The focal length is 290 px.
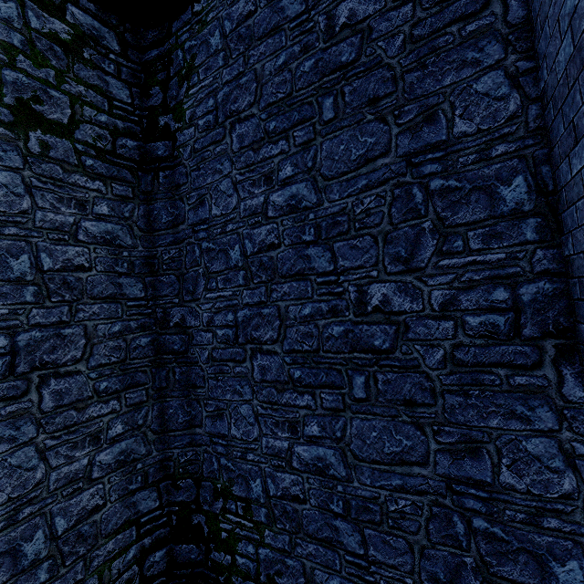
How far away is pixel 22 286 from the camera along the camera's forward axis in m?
3.77

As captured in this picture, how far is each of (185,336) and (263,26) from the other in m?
4.93

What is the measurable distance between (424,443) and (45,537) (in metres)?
4.82

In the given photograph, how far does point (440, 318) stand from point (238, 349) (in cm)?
285

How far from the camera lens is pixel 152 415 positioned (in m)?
4.98

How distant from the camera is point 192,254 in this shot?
16.5 ft

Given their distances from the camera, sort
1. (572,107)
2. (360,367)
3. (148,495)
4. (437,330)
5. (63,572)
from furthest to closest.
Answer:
(148,495) > (63,572) > (360,367) > (437,330) > (572,107)

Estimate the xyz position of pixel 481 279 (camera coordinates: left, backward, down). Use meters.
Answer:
(-1.89, -2.91, -0.12)

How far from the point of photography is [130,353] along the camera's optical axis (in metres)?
4.85

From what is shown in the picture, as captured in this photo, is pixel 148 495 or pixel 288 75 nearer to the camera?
pixel 288 75

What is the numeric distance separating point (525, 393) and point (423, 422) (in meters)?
0.99

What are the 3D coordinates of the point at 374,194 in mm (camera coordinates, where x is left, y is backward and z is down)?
(-974, -3445, -1147)

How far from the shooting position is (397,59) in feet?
10.9

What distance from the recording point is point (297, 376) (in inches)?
157

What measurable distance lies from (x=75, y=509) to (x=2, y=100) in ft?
18.1

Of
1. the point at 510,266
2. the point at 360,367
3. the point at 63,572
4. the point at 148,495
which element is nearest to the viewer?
the point at 510,266

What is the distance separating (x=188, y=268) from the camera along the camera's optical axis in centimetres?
508

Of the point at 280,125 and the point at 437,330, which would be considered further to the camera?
the point at 280,125

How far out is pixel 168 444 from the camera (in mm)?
5043

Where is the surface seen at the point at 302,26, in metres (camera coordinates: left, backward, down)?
(-0.14, -3.93, -3.58)

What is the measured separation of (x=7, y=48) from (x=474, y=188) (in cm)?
614

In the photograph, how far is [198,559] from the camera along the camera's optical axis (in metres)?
4.93

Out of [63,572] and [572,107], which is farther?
[63,572]
